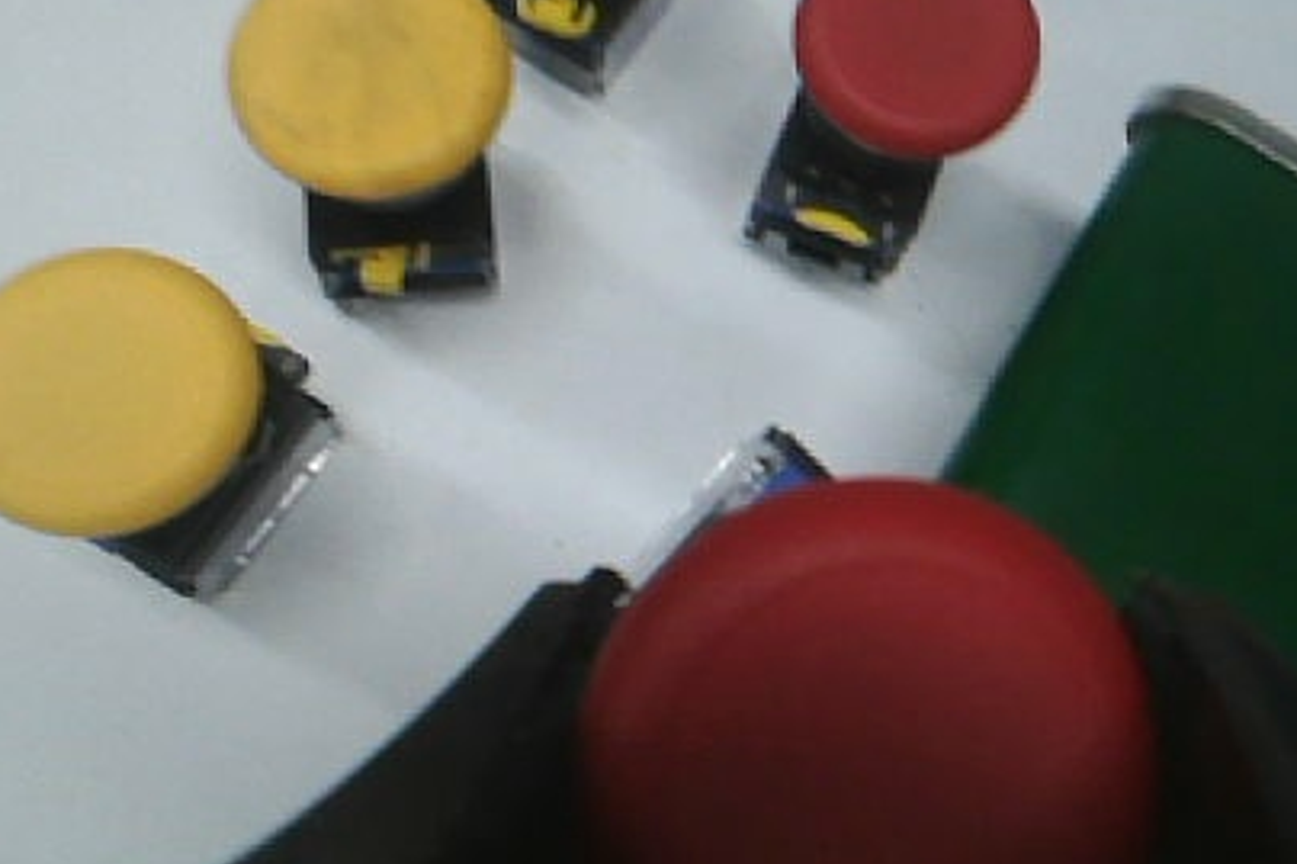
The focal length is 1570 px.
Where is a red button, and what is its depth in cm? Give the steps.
Pixel: (871, 724)
Edges: (585, 793), (1154, 793)
Size in pixels = 1154 - 585 = 569 px
True size ≈ 3.7 cm
Depth = focal length * true size / size in pixels = 1570 * 3.7 / 569 = 10.2 cm
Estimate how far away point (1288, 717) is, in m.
0.100
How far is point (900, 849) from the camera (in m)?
0.100
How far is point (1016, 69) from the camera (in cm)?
23.7
